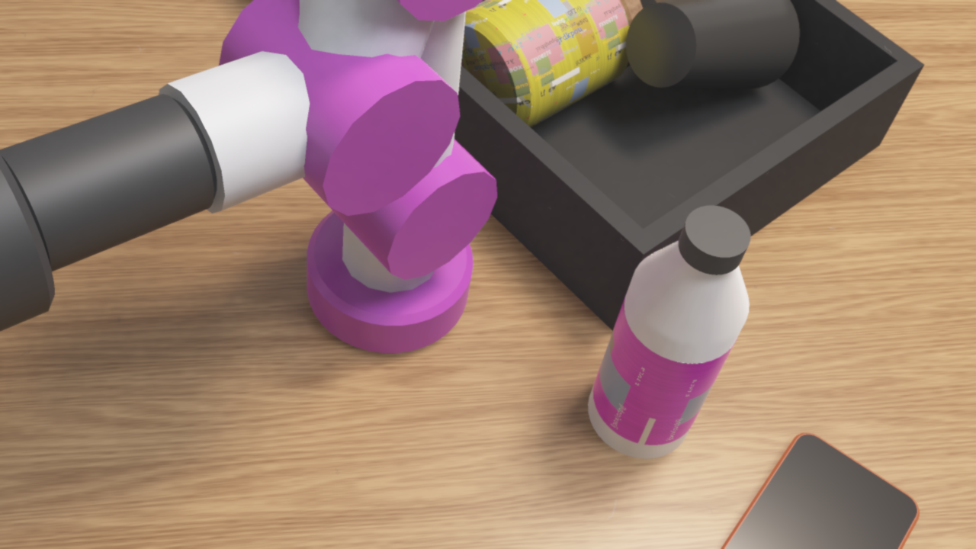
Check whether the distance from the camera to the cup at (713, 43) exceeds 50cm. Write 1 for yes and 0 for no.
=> 1
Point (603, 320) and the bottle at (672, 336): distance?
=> Estimated: 14.1cm.
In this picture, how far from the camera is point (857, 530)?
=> It's 62.3cm away.
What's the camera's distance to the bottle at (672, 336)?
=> Its depth is about 55.4cm.
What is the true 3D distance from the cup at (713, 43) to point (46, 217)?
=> Approximately 43.9cm.
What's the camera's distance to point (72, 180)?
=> 42.6cm.
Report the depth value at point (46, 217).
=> Point (46, 217) sits about 42.1cm away.
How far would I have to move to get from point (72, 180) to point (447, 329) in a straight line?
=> I get 28.0cm.
